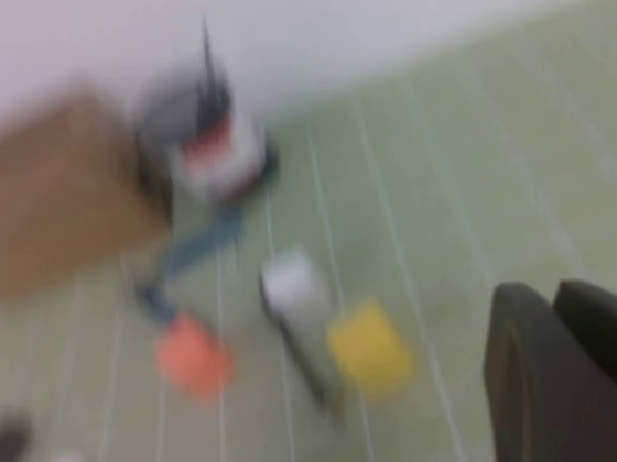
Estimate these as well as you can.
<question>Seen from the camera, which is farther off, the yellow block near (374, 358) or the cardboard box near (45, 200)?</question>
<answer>cardboard box</answer>
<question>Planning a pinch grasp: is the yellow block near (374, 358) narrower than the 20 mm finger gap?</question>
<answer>No.</answer>
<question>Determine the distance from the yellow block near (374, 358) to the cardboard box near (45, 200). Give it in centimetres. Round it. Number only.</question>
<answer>31</answer>
